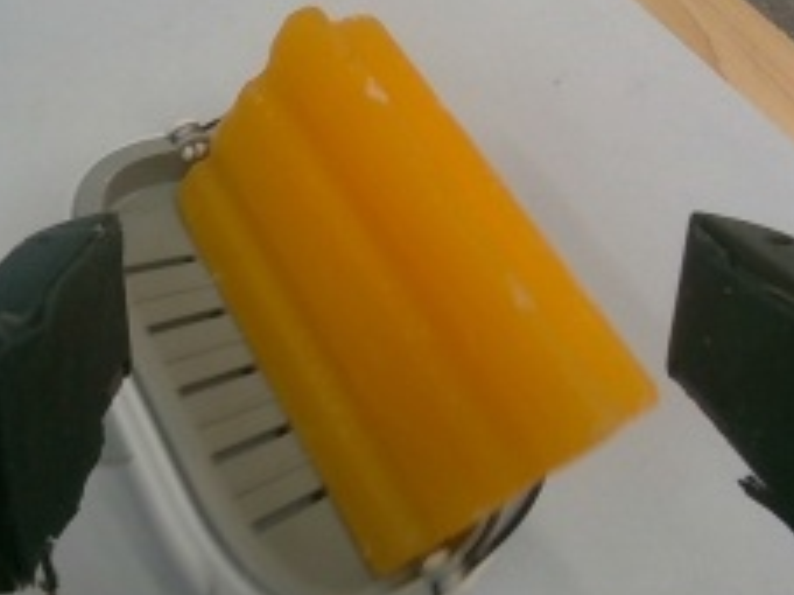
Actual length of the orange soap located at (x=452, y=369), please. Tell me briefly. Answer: About 4.1 in.
